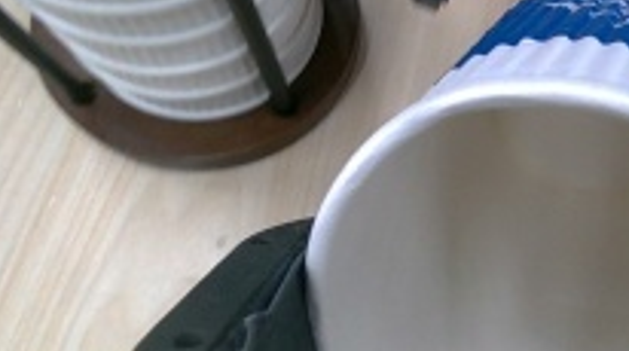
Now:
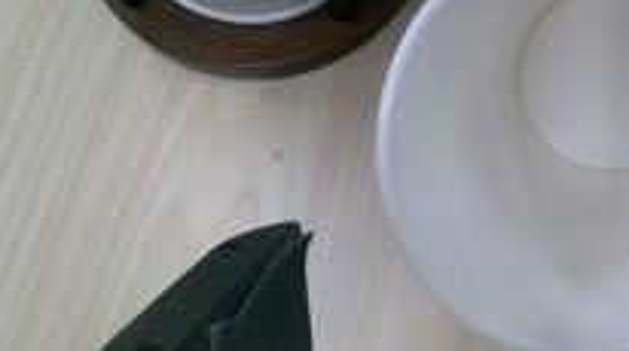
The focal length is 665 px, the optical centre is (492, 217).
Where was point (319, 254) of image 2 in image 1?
hidden
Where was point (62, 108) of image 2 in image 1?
[5, 201]
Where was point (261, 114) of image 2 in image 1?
[204, 203]
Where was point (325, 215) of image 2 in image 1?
hidden
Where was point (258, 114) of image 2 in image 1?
[201, 204]
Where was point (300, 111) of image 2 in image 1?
[243, 200]
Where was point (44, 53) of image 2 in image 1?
out of view
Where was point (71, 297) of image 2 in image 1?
out of view
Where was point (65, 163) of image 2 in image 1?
[5, 254]
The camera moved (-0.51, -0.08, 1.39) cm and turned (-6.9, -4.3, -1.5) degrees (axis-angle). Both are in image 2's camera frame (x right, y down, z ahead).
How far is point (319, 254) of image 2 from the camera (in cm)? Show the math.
Match in image 1: hidden, so can't triangulate
Depth ≈ 20.3 cm
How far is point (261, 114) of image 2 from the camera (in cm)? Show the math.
Match in image 1: (204, 203)
Lens distortion: small
Without the rotation = (204, 203) rotated by (6.9, 4.3, 1.5) degrees = (260, 117)
Parallax in y = 117 − 114 = 3 px, too small to triangulate
Depth ≈ 20.9 cm
